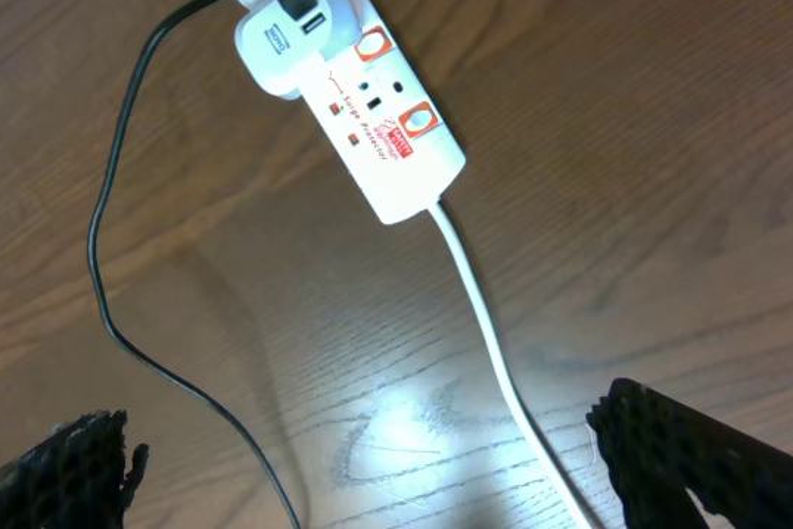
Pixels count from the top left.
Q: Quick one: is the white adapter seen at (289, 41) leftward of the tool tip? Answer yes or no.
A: yes
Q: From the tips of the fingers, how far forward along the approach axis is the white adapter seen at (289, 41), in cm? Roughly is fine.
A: about 22cm
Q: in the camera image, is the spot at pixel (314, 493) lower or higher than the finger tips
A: lower
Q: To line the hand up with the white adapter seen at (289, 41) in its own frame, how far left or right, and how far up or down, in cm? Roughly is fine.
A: left: 3cm / up: 7cm
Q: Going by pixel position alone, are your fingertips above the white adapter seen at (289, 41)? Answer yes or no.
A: no
